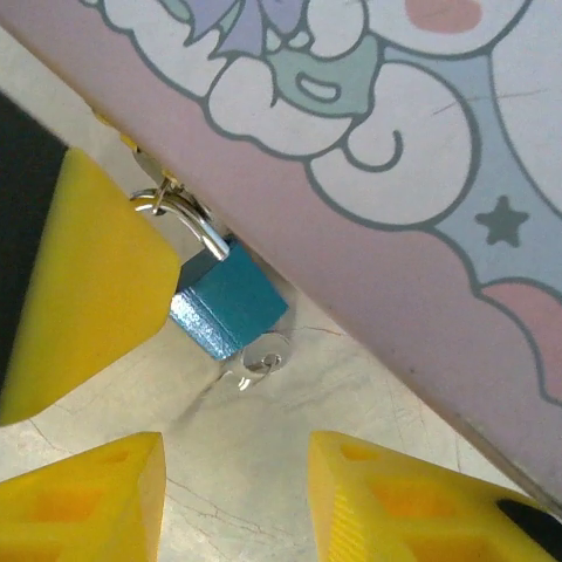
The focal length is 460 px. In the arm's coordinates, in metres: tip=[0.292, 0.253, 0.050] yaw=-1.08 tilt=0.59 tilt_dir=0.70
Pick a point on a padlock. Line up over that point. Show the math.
Padlock: pixel (226, 303)
Spot straight below the gripper: (252, 421)
Error right in the picture ≈ -0.005 m
Error up in the picture ≈ 0.032 m
Picture right, in the arm's axes = (cos(yaw), sin(yaw)) = (cos(-1.08), sin(-1.08)) = (0.471, -0.882)
Picture up, in the arm's axes = (-sin(yaw), cos(yaw)) = (0.882, 0.471)
Move = error right × picture right + error up × picture up = -0.005 × (0.471, -0.882) + 0.032 × (0.882, 0.471) = (0.026, 0.019) m
Goal = tip + move = (0.292, 0.253) + (0.026, 0.019) = (0.318, 0.272) m
Distance to move = √(0.026² + 0.019²) = 0.032 m
Lined up before moving (within 0.02 m)? 0.032 ≥ 0.02, so no
